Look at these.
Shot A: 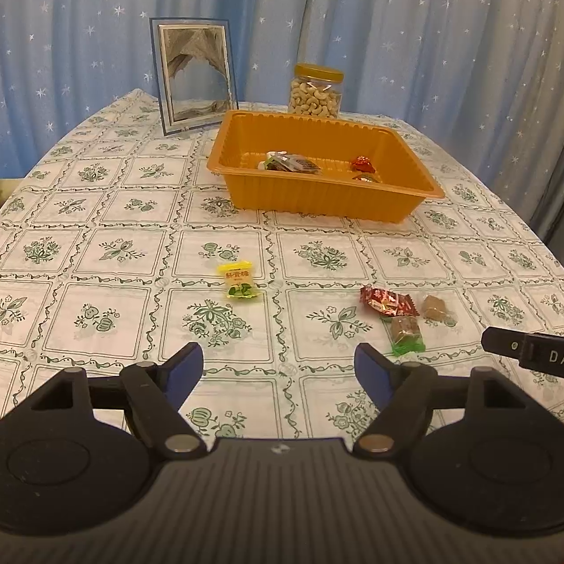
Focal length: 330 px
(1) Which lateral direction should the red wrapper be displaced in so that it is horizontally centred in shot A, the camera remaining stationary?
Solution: left
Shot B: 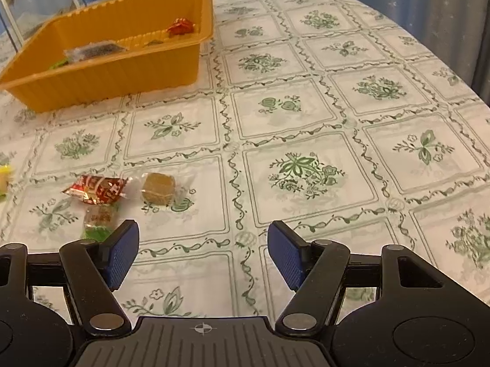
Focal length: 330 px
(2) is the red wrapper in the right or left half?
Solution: left
